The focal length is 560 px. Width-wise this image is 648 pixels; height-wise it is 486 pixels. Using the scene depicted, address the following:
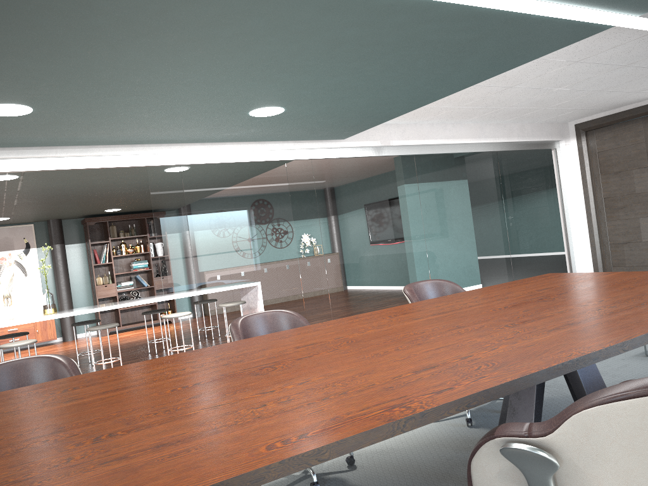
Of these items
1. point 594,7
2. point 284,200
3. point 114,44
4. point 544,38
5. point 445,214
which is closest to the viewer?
point 114,44

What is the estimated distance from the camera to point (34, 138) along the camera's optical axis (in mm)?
3826

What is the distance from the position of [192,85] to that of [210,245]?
192cm

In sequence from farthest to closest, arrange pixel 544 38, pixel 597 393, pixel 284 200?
pixel 284 200 > pixel 544 38 > pixel 597 393

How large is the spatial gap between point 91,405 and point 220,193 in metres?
3.42

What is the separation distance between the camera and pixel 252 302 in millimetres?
4955

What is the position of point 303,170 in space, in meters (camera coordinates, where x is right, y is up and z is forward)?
(-0.19, 0.68, 5.30)

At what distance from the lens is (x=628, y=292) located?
7.61 feet

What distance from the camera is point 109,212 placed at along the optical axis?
30.6 feet

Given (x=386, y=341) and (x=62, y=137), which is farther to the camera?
(x=62, y=137)

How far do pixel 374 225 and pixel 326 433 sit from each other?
4.64m

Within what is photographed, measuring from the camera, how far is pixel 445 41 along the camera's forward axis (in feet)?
9.60

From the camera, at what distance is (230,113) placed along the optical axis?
3.84 metres

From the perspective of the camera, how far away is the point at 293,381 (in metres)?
1.55

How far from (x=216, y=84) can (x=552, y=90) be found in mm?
3445

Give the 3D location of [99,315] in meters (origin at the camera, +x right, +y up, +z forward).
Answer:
(-3.72, -1.20, 9.30)

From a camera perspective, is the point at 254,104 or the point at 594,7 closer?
the point at 594,7

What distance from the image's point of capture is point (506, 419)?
7.62ft

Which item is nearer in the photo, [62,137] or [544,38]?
[544,38]

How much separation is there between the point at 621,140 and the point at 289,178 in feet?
13.7

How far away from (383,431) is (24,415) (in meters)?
1.07

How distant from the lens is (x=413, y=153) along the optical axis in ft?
19.6

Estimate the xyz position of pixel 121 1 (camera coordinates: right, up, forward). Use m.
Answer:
(-0.73, 0.87, 2.02)
